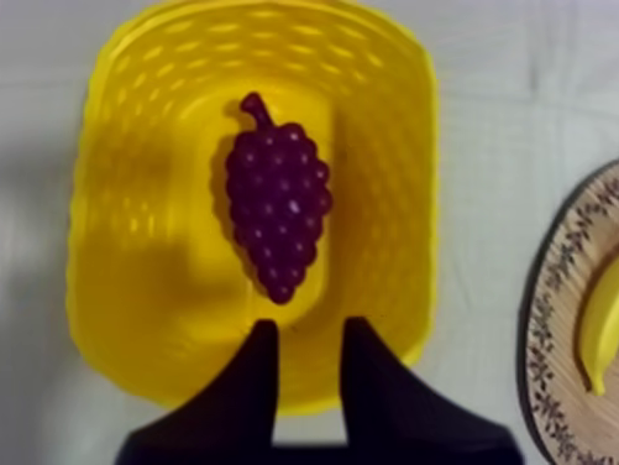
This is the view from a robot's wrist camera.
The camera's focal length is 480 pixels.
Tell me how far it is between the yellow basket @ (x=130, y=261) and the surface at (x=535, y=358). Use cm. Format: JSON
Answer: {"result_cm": 31.3}
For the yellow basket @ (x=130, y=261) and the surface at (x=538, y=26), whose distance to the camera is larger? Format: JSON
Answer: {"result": "surface at (x=538, y=26)"}
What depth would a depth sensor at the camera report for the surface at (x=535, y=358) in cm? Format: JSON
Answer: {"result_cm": 34.4}
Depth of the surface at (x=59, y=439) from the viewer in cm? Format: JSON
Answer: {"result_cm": 32.7}
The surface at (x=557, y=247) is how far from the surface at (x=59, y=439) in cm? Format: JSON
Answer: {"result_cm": 43.6}
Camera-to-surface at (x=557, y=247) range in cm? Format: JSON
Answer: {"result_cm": 35.1}
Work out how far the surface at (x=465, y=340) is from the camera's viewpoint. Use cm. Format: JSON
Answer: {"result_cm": 35.2}
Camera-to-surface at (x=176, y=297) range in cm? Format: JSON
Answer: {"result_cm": 33.4}
